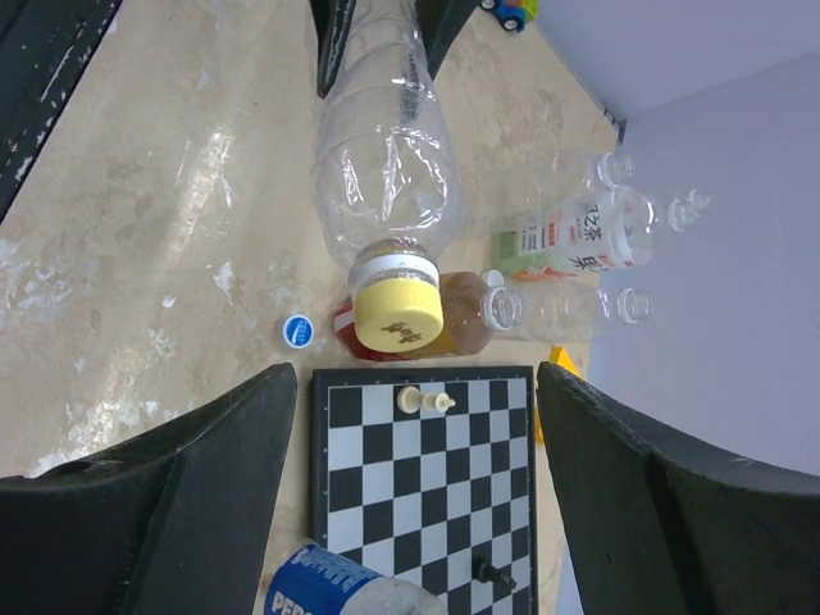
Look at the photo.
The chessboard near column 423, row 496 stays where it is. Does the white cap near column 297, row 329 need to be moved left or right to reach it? right
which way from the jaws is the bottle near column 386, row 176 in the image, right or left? left
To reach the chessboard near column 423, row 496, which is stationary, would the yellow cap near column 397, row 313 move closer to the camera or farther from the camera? farther
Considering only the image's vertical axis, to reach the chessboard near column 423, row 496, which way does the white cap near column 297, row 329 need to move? down
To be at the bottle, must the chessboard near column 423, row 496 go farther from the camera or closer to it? closer
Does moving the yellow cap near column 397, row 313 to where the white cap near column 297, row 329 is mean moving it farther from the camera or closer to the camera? farther
